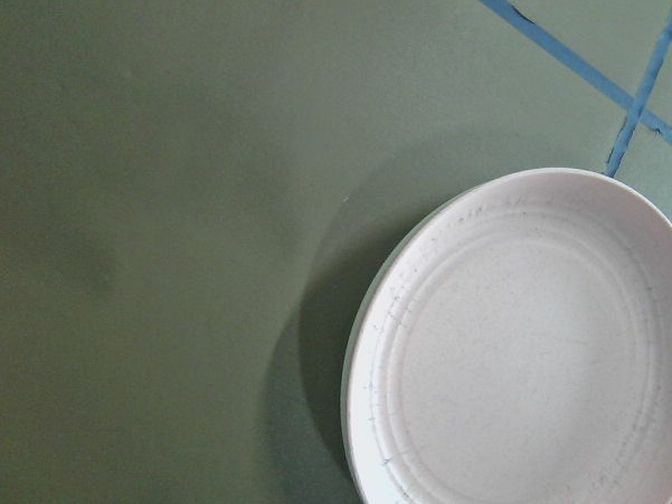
What distance is the surface at (x=290, y=134) from the camera at?
A: 26.0 centimetres
B: 17.9 centimetres
Answer:
A
What is the distance between the camera and the surface at (x=536, y=431)?
A: 88.5 centimetres
B: 51.2 centimetres
C: 152.9 centimetres
D: 29.6 centimetres
Answer:
D
So is the surface at (x=450, y=141) further from the camera than 43 centimetres, would you say?
A: No
B: Yes
Answer:
A
What distance separates the surface at (x=455, y=350) from the surface at (x=290, y=134)?
A: 14.2 centimetres
B: 9.9 centimetres
C: 6.9 centimetres
Answer:
A
Please estimate how far the surface at (x=536, y=431) lies from the surface at (x=220, y=405).
A: 17.8 centimetres
B: 11.0 centimetres
Answer:
A
Estimate depth: the surface at (x=199, y=30).
A: 24.5 centimetres
B: 44.0 centimetres
Answer:
A
Please compute the straight-line distance between the surface at (x=501, y=20) and the surface at (x=450, y=141).
A: 13.3 centimetres
B: 22.8 centimetres
C: 4.5 centimetres
D: 7.7 centimetres
Answer:
D
